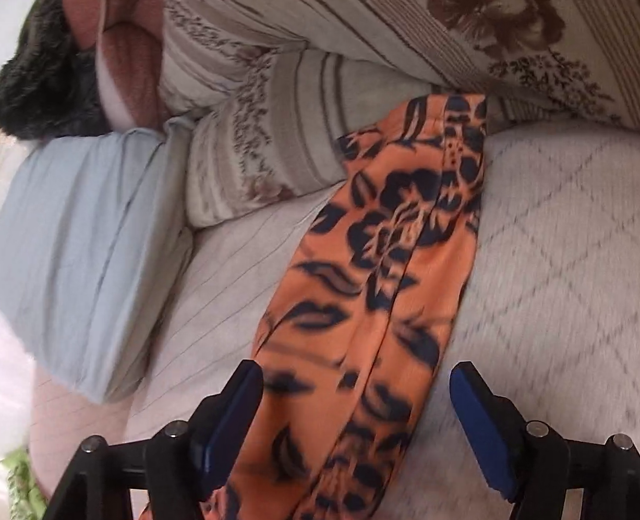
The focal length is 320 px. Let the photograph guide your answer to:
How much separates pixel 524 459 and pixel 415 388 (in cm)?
5.6

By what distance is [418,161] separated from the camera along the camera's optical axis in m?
0.127

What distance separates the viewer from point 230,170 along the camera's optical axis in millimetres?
295

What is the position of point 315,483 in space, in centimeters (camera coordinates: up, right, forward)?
(-8.9, -0.4, 10.5)

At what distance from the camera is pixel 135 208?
0.342 metres

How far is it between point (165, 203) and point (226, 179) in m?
0.099

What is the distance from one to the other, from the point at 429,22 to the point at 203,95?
1.145 ft

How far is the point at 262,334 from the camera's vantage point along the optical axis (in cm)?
15.2

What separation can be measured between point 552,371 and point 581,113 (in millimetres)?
119

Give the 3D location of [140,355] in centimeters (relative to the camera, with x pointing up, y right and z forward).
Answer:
(-12.3, -24.4, 36.6)

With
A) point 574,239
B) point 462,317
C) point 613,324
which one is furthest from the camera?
point 462,317

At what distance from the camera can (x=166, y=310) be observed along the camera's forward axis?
1.304 feet

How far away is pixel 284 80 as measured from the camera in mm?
224

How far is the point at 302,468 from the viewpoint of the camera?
111 mm

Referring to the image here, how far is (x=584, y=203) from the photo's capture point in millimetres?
95

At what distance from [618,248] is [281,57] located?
10.71 inches

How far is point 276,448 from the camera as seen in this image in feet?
0.383

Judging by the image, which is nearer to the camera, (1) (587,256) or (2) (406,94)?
(1) (587,256)

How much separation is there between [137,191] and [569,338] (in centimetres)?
42.6

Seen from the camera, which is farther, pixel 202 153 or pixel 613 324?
pixel 202 153

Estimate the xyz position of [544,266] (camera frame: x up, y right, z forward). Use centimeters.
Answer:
(-0.1, 8.7, 10.3)

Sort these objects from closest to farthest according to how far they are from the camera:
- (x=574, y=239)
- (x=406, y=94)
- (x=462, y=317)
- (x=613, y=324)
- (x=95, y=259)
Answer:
1. (x=613, y=324)
2. (x=574, y=239)
3. (x=462, y=317)
4. (x=406, y=94)
5. (x=95, y=259)

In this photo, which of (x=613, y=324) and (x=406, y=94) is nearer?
(x=613, y=324)
